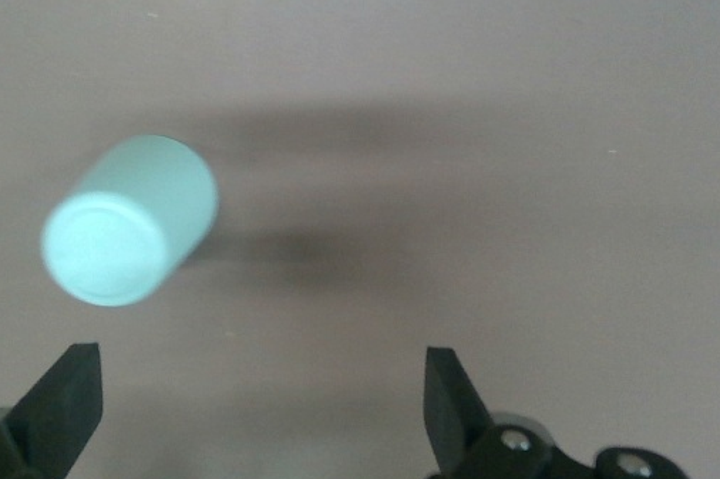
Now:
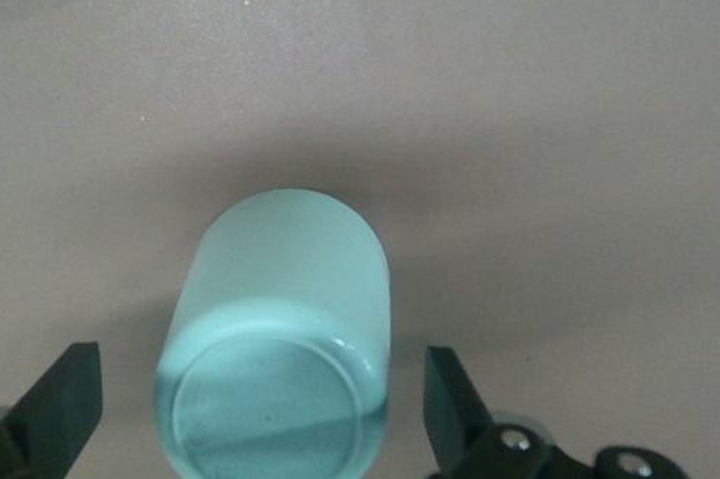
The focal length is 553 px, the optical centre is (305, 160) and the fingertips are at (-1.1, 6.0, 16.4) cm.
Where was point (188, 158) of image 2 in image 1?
[99, 104]
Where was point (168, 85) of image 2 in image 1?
[92, 57]
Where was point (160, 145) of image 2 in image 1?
[81, 93]
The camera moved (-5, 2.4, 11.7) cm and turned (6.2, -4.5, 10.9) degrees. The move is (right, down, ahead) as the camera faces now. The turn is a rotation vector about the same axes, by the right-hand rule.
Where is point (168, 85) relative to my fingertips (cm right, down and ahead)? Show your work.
Same point in image 1: (92, 57)
Lens distortion: small
Corrected for the turn = (92, 57) rotated by (-6.2, 4.5, -10.9) degrees = (133, 156)
Disparity in y = 156 - 85 = 71 px
Pixels from centre = 156 - 160 = -4 px
Depth = (focal length × move down - pixels from centre × move ahead) / disparity = (553 × 2.4 - (-4) × 11.7) / 71 = (1327.2 - (-46.8)) / 71 = 1374 / 71 = 19.4 cm
Right of the camera = (x - centre x) × depth / focal length = (168 - 305) × 19.4 / 553 = -4.8 cm
Down from the camera = (y - centre y) × depth / focal length = (85 - 160) × 19.4 / 553 = -2.6 cm
Offset = (right, down, depth) - fingertips = (-4.8, -2.6, 19.4) - (-1.1, 6.0, 16.4) = (-3.7, -8.6, 3.0) cm
Between the fingers? no
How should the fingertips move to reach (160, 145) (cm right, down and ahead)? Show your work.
Same point in image 1: (81, 93)
Lens distortion: small
Corrected for the turn = (81, 93) rotated by (-6.2, 4.5, -10.9) degrees = (128, 192)
Disparity in y = 192 - 145 = 47 px
Pixels from centre = 192 - 160 = 32 px
Depth = (focal length × move down - pixels from centre × move ahead) / disparity = (553 × 2.4 - 32 × 11.7) / 47 = (1327.2 - 374.4) / 47 = 952.8 / 47 = 20.3 cm
Right of the camera = (x - centre x) × depth / focal length = (160 - 305) × 20.3 / 553 = -5.3 cm
Down from the camera = (y - centre y) × depth / focal length = (145 - 160) × 20.3 / 553 = -0.6 cm
Offset = (right, down, depth) - fingertips = (-5.3, -0.6, 20.3) - (-1.1, 6.0, 16.4) = (-4.2, -6.6, 3.9) cm
Between the fingers? no
